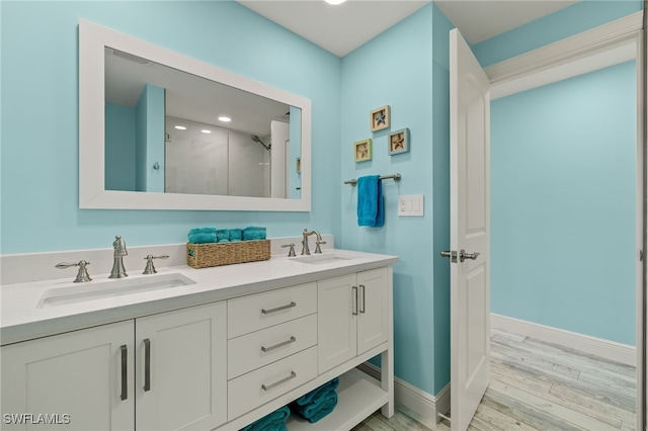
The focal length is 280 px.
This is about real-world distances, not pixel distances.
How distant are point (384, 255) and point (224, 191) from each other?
1.04 metres

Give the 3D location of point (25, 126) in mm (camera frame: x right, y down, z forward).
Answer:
(-1126, -335, 1059)

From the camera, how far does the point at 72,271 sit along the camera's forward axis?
1.14 meters

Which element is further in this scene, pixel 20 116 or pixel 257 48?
pixel 257 48

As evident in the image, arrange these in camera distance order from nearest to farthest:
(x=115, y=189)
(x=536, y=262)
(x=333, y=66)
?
(x=115, y=189) < (x=333, y=66) < (x=536, y=262)

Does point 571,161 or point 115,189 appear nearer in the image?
point 115,189

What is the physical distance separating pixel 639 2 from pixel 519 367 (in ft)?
7.65

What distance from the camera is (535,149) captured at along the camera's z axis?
104 inches

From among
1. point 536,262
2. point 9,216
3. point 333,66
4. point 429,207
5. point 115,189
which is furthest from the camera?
point 536,262

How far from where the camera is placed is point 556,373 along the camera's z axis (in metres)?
2.01

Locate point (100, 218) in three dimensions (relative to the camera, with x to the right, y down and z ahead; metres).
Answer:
(-0.96, 0.01, 1.21)

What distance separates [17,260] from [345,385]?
164 centimetres

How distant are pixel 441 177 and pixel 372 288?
79 centimetres

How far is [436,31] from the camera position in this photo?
65.6 inches

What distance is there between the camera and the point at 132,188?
1291 millimetres

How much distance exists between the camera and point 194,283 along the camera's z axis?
3.40ft

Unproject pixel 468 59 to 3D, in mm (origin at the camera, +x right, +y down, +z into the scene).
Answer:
(786, -852, 1526)

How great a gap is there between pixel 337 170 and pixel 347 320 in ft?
3.80

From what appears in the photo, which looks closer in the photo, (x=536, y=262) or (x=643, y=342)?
(x=643, y=342)

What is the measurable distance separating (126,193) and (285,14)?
1.40 meters

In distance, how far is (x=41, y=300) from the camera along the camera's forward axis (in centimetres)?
86

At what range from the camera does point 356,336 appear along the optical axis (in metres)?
1.44

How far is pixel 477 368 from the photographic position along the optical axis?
1.68 m
